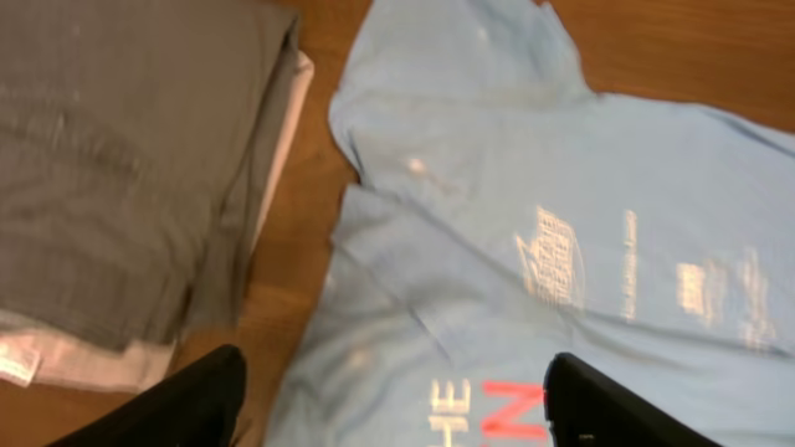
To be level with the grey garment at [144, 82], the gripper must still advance 21.0 centimetres.
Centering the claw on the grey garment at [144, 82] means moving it 16.9 centimetres to the left and 4.0 centimetres up.
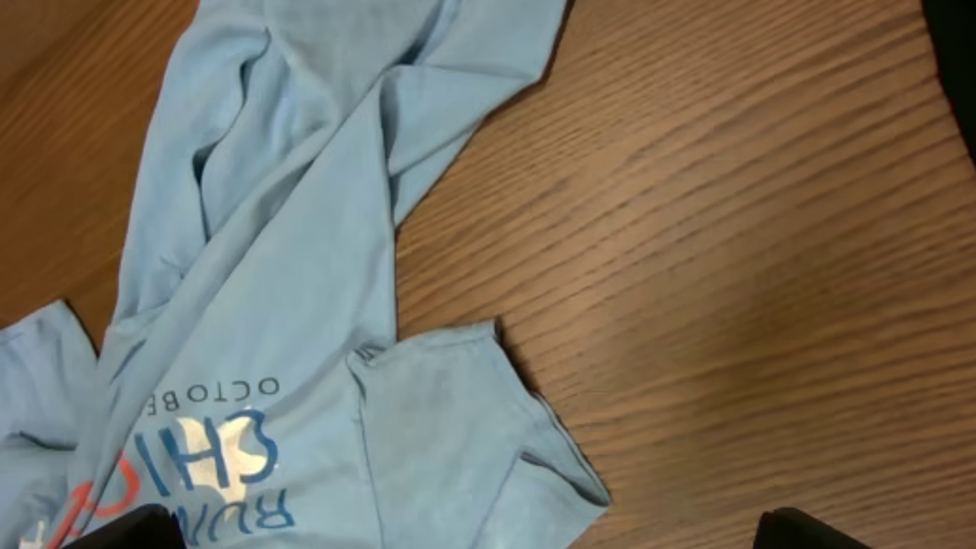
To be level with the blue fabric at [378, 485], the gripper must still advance 23.9 centimetres.
